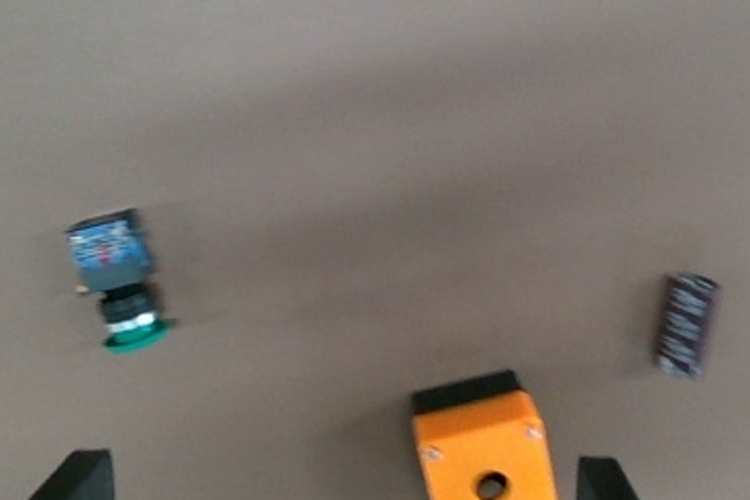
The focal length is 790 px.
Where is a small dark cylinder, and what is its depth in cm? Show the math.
Pixel: (685, 325)
Edges: (674, 373), (694, 273)
Size in the image = sqrt((694 - 674)^2 + (373 - 273)^2) = 102 px
Physical size ≈ 6.6 cm
Depth = focal length * physical size / size in the image = 790 * 6.6 / 102 = 51.1 cm
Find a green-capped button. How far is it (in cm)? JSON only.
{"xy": [119, 288], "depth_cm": 45.9}
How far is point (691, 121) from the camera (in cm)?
48.9
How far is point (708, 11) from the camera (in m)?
0.472
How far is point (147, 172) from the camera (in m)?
0.467
